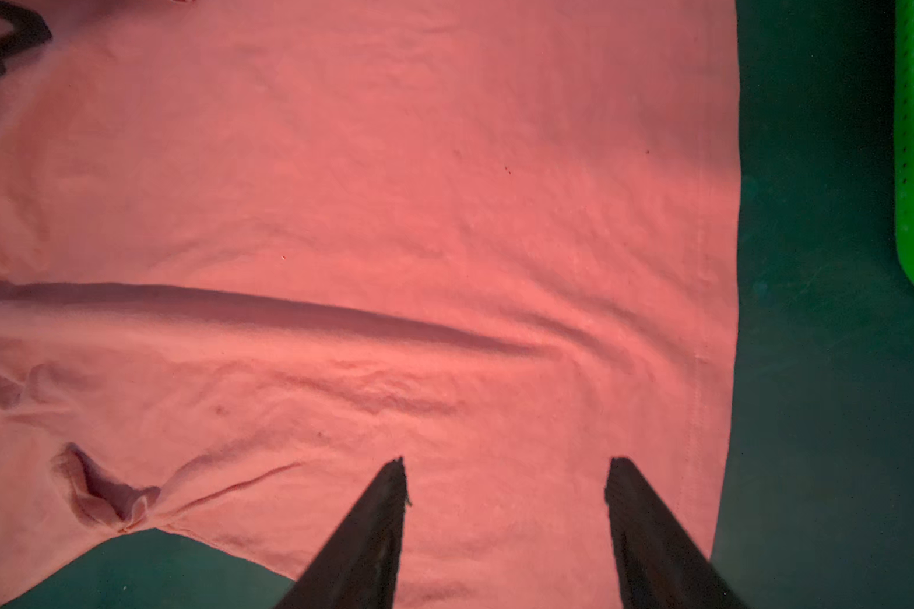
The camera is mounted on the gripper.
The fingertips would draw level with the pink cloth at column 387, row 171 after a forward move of 0.204 m.
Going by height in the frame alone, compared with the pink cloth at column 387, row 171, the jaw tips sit lower.
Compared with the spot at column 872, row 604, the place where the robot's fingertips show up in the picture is higher.
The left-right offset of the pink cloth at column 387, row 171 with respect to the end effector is 0.070 m left.
